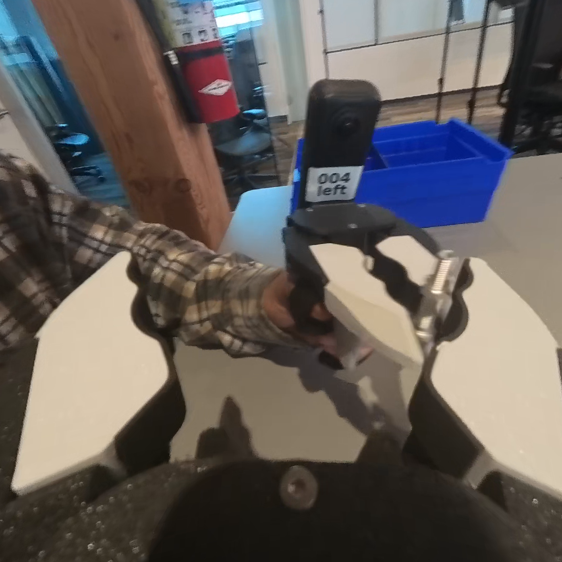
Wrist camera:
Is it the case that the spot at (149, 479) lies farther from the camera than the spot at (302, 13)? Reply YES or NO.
NO
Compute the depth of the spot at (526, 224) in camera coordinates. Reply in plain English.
Depth: 428 mm.
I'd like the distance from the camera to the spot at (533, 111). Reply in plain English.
It's 1931 mm away.
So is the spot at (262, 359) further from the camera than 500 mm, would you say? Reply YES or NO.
NO
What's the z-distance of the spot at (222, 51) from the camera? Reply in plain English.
Approximately 620 mm.
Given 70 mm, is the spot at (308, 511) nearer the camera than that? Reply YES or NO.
YES
